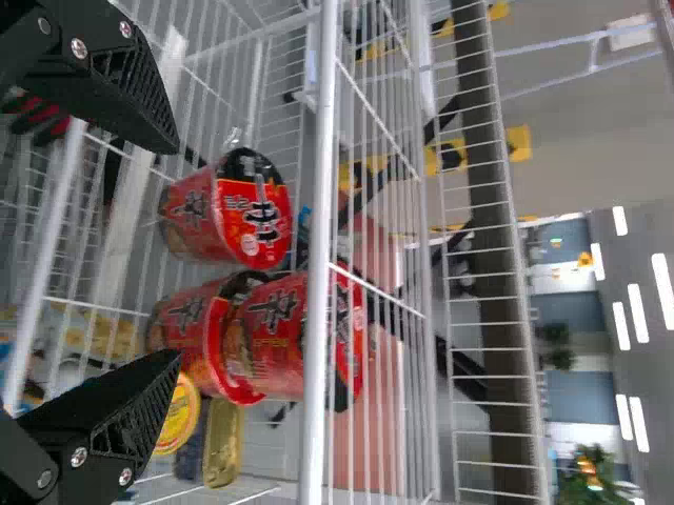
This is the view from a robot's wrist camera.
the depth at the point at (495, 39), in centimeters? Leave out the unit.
166.3
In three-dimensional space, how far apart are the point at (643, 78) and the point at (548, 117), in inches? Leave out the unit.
11.7
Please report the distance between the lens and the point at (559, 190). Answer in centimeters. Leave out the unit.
173.9
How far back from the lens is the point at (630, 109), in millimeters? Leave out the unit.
1347
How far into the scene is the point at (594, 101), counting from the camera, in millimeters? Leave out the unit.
1402
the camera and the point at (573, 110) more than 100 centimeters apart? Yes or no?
Yes
